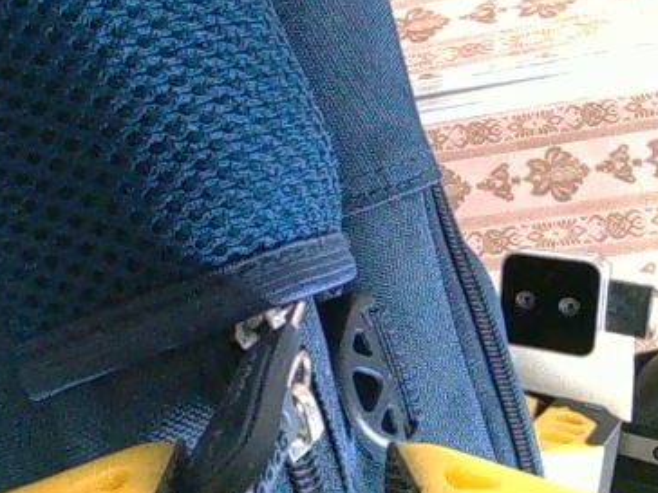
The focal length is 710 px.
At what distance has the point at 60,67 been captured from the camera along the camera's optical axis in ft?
0.33

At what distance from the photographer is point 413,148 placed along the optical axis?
0.18 m

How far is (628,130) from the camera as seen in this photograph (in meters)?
0.84

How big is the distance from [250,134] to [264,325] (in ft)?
0.10

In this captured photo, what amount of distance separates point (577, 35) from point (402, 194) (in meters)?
0.70

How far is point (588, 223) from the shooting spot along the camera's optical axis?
2.723 feet

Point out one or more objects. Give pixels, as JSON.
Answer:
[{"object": "mesh side pocket", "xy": [116, 91]}]

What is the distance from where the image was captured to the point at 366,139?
178 millimetres

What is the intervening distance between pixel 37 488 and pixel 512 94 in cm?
85.9

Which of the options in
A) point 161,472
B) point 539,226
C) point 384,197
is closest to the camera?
point 161,472

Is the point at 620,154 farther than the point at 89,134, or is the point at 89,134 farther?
the point at 620,154

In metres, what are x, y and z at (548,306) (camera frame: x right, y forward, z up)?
(0.093, 0.309, -0.025)

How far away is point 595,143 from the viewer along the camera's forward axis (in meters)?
0.85

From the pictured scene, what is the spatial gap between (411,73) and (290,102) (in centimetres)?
77.6

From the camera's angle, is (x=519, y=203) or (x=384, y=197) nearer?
(x=384, y=197)

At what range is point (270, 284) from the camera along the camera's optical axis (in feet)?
0.35

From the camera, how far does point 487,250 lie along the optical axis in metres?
0.84

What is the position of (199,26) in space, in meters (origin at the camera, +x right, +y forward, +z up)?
(-0.020, 0.106, 0.034)
